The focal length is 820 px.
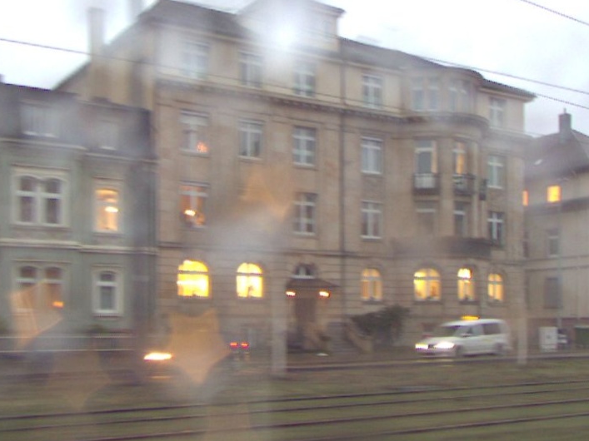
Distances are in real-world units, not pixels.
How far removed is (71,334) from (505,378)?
23.4 meters

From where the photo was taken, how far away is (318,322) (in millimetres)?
46961

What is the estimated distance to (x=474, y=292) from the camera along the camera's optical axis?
51.1 metres

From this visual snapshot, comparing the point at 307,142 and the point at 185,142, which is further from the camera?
the point at 307,142

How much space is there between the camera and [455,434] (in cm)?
1013

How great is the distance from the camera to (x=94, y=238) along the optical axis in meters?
39.3

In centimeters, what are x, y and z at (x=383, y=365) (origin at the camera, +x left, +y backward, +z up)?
(-241, -2253, -383)

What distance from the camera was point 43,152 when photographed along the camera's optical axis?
36.8 metres

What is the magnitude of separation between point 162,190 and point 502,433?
109 ft

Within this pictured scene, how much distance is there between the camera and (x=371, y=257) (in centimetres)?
4983

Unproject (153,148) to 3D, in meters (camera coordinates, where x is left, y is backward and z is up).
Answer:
(7.18, -41.72, 3.50)

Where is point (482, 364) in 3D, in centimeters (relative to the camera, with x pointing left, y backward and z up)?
(-512, -2291, -385)

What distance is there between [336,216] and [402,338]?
25.7 feet

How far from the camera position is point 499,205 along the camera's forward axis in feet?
187

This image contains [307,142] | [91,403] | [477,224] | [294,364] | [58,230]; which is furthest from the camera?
[477,224]

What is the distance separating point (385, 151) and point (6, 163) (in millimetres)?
23854

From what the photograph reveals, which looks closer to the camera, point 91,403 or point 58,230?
point 91,403

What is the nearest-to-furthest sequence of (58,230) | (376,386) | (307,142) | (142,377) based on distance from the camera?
(376,386), (142,377), (58,230), (307,142)

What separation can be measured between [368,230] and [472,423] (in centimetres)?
3856

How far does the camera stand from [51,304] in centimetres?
3621

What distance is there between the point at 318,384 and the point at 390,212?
34.2m

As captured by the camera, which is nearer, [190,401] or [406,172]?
[190,401]

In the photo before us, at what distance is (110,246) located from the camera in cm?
3970
